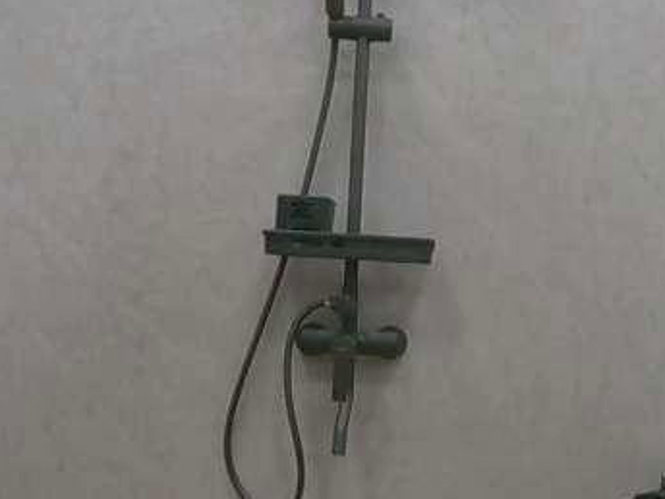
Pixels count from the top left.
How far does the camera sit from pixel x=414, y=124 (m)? 1.329m from the camera.
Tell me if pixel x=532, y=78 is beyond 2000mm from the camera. no
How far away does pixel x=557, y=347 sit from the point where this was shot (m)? About 1.284m from the camera.
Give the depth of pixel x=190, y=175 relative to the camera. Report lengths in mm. Close to 1381mm.
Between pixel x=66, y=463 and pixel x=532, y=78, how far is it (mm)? About 1066mm apart.
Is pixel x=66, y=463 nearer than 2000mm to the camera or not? yes
